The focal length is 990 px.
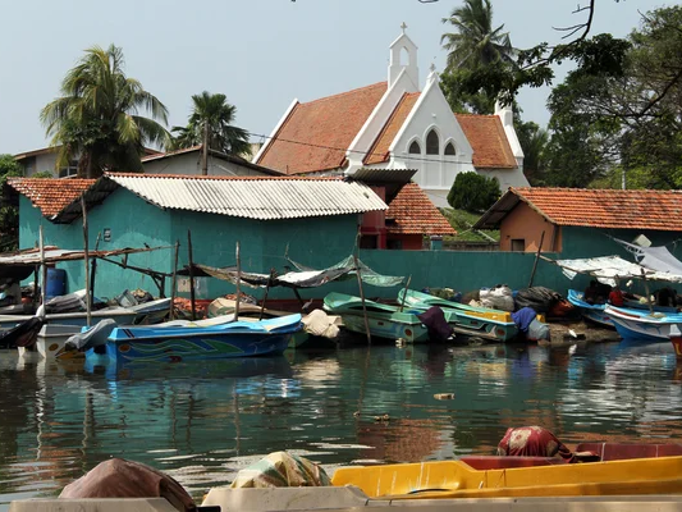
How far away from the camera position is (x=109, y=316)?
76.7 feet

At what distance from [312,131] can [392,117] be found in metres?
5.00

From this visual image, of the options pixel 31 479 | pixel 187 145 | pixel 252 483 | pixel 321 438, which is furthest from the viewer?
pixel 187 145

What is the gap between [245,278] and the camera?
24.1 meters

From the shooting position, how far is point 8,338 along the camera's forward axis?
22150 mm

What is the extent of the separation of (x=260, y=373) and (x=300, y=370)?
92 centimetres

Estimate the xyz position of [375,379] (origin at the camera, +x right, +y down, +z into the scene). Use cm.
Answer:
(65, 233, 1863)

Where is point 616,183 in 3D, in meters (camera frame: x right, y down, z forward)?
(14.04, -3.69, 50.22)

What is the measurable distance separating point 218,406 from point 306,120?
37134 mm

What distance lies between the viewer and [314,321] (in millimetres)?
24371

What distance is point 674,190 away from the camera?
3733 cm

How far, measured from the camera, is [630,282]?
29.3m

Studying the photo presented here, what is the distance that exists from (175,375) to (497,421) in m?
7.59

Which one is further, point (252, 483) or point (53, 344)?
point (53, 344)

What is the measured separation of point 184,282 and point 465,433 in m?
15.4

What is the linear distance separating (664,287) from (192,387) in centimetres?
1827

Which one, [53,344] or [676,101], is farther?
[676,101]

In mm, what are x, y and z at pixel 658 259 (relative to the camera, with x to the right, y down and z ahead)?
(9731, 98, 30167)

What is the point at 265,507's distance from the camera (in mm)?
6574

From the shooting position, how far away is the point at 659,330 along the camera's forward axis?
26.8m

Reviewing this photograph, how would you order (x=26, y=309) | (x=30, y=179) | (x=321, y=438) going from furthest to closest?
(x=30, y=179) > (x=26, y=309) > (x=321, y=438)

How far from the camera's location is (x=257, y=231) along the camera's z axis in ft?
90.5

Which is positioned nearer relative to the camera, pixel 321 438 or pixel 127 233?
pixel 321 438
